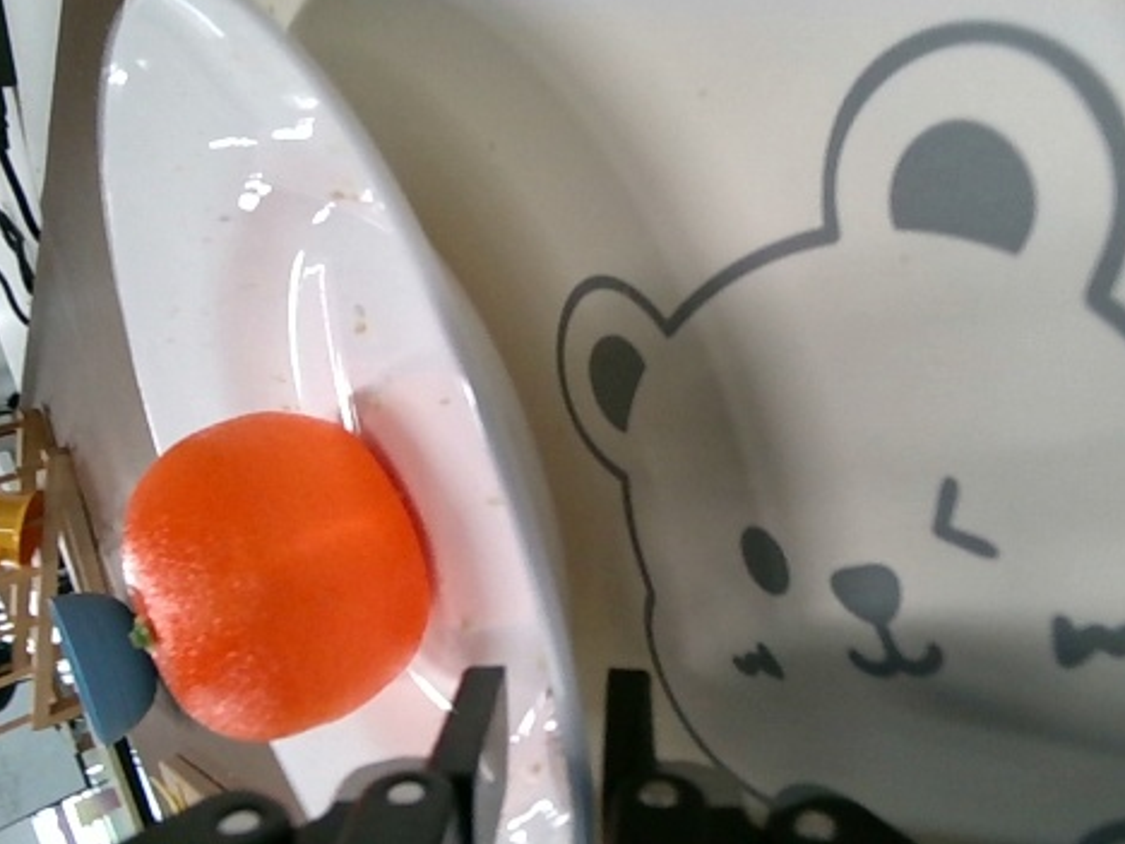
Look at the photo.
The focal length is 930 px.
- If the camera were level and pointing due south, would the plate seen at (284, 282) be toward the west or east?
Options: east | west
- east
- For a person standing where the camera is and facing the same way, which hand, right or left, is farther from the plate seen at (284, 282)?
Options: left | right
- right
